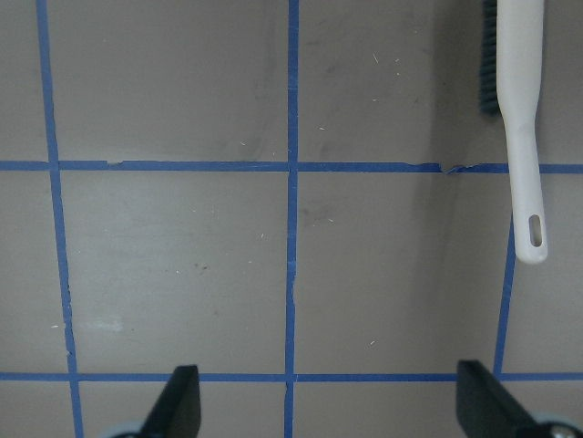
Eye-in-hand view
Assess if the point at (157, 305) is at a larger distance from the camera than the point at (461, 408). Reply YES or NO.
Answer:
YES
Distance between the point at (157, 305) and the point at (118, 88) please
Reply in plain English.
Answer:
Around 22.8 cm, point to point.
Give the 3D distance separating the point at (371, 299) and the point at (298, 173). Reply in plain English.
Answer:
Roughly 16.0 cm.
Distance between the point at (461, 408) and the point at (70, 322) please
Reply in plain English.
Answer:
Around 44.4 cm.
Could you estimate how far the point at (513, 348) is from the camera? Reply in plain English.
Answer:
Roughly 47.9 cm from the viewpoint.
Estimate the camera's range to the point at (70, 322). Reply in plain English.
Answer:
That's 46.5 cm.
Please tell me the depth of the point at (118, 88) as seen from the camera. Reply in plain English.
Answer:
About 41.6 cm.
